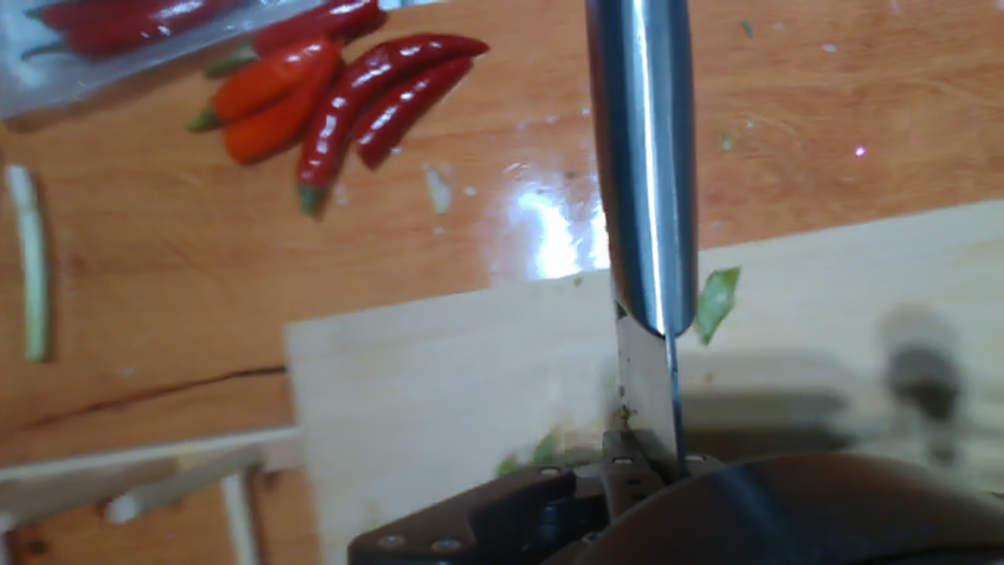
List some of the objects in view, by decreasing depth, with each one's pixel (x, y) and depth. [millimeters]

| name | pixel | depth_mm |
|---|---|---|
| pale green stalk | [22, 190] | 358 |
| clear plastic bag | [60, 79] | 357 |
| red chili pepper | [253, 138] | 337 |
| red chili pepper | [325, 146] | 333 |
| red chili pepper | [265, 82] | 332 |
| red chili pepper | [383, 126] | 330 |
| green vegetable piece | [545, 452] | 309 |
| green vegetable piece | [716, 300] | 301 |
| wooden cutting board | [885, 336] | 292 |

